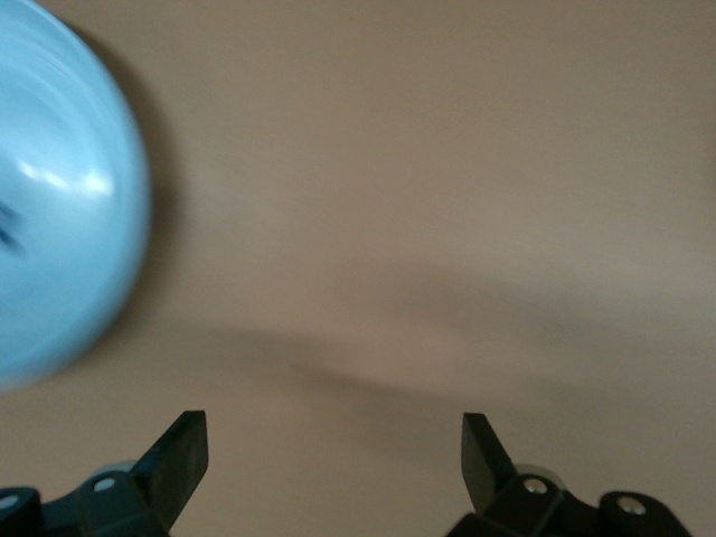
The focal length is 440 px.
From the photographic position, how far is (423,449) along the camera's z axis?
0.245 metres

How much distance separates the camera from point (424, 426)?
244 millimetres

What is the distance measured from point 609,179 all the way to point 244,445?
0.251 m

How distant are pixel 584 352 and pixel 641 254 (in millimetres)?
63

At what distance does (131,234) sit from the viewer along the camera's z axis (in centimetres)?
21.8

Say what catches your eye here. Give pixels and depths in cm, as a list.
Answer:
- blue plate [57, 201]: 22.2 cm

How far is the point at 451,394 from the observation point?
243 mm

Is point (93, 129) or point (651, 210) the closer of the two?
point (93, 129)

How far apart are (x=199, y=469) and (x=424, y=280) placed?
0.143 meters

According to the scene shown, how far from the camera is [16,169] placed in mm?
222

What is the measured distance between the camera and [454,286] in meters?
0.239

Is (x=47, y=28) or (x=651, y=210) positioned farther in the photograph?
(x=651, y=210)

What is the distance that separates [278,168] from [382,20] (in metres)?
0.096

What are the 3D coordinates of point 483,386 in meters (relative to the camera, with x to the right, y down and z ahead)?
(0.069, 0.064, 0.243)

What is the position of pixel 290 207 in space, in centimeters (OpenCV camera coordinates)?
(-3.8, -3.5, 23.4)

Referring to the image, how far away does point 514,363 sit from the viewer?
242 mm

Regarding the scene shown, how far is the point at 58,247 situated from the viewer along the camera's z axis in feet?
0.731
